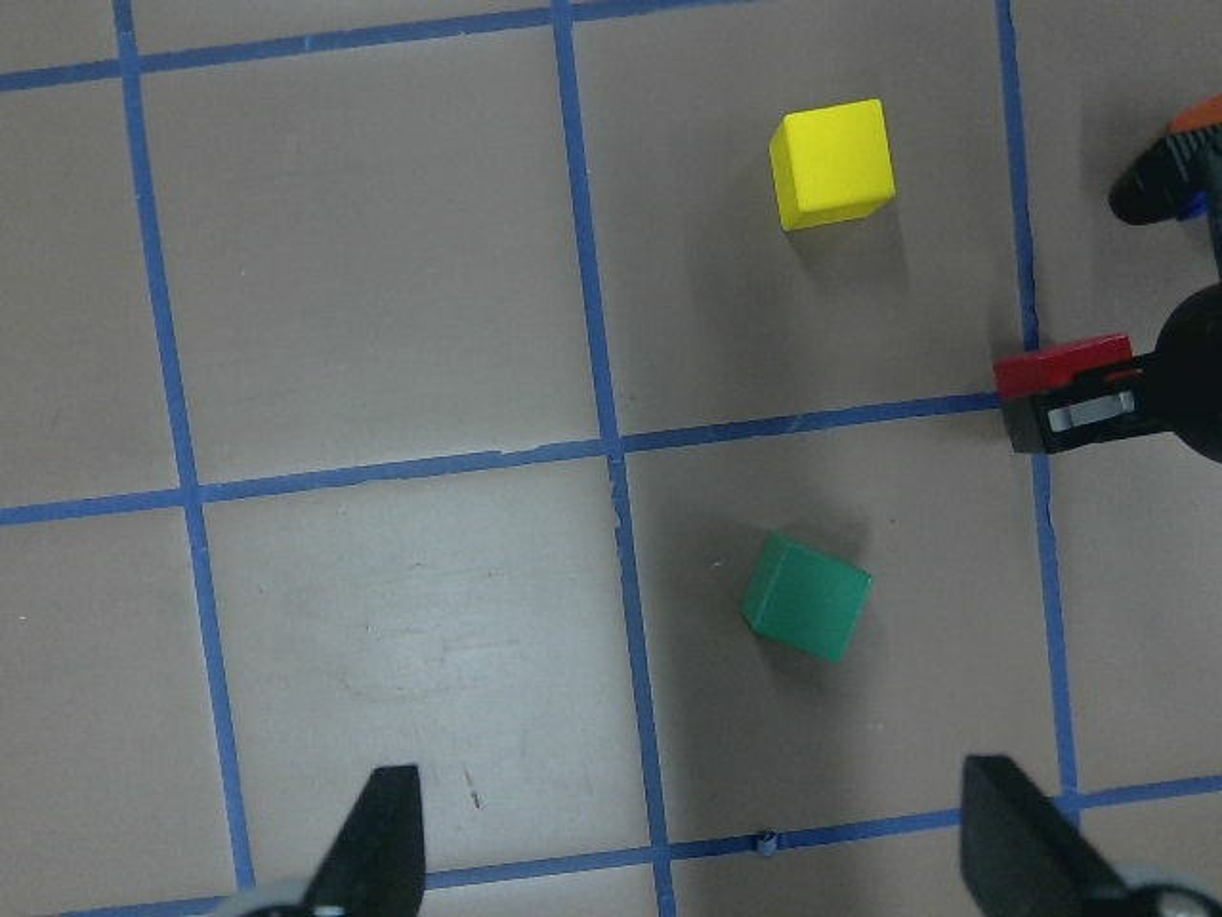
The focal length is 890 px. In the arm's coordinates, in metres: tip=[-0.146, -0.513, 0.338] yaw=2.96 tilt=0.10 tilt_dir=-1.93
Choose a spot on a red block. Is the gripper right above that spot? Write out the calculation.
Red block: at (1041, 371)
Going straight down, the gripper lands at: (633, 557)
Offset right in the image ≈ 0.205 m
Offset up in the image ≈ 0.095 m
Image right, in the arm's axes = (cos(yaw), sin(yaw)) = (cos(2.96), sin(2.96)) = (-0.984, 0.181)
Image up, in the arm's axes = (-sin(yaw), cos(yaw)) = (-0.181, -0.984)
Move = offset right × image right + offset up × image up = 0.205 × (-0.984, 0.181) + 0.095 × (-0.181, -0.984) = (-0.219, -0.056) m
Target = tip + move = (-0.146, -0.513) + (-0.219, -0.056) = (-0.365, -0.569) m
Length of the move = √((-0.219)² + (-0.056)²) = 0.226 m
Lined up (within 0.02 m)? 0.226 ≥ 0.02, so no
